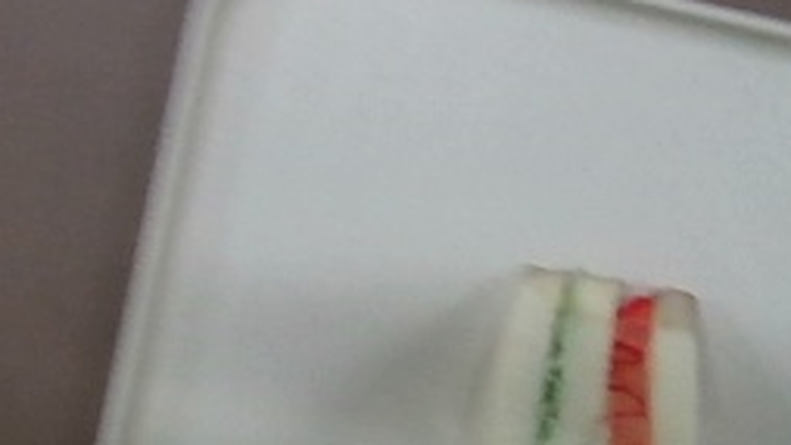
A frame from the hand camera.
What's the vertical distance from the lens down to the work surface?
It's 33.2 cm up.
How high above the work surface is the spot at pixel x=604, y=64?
It's 0.0 cm up.
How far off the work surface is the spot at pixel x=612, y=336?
Its height is 2.0 cm.
